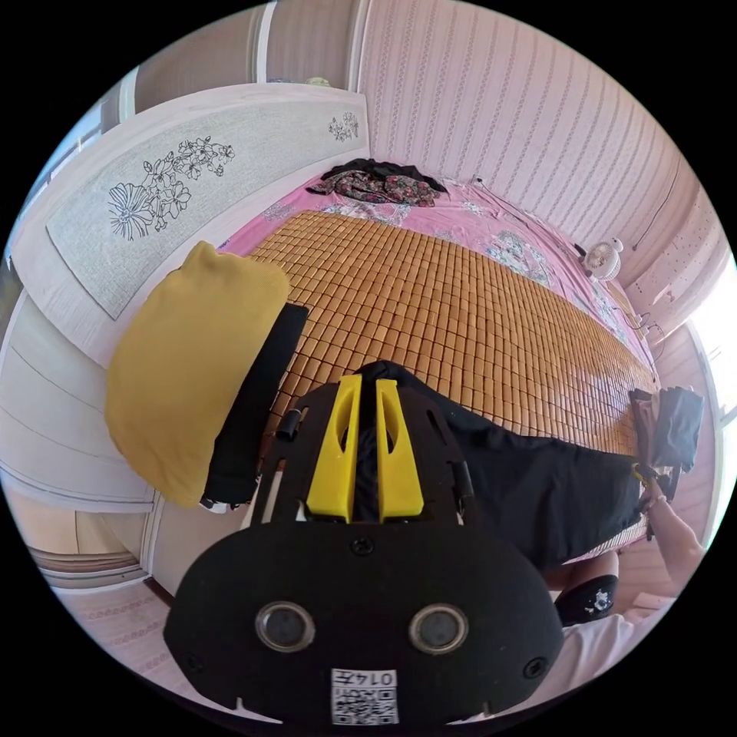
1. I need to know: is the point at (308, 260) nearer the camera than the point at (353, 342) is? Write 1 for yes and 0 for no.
0
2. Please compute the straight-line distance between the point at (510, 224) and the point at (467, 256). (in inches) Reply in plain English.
Roughly 22.5 inches in a straight line.
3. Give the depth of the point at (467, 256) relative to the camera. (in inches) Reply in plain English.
20.4 inches.
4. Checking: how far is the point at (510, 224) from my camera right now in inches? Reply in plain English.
It's roughly 28.7 inches from the lens.
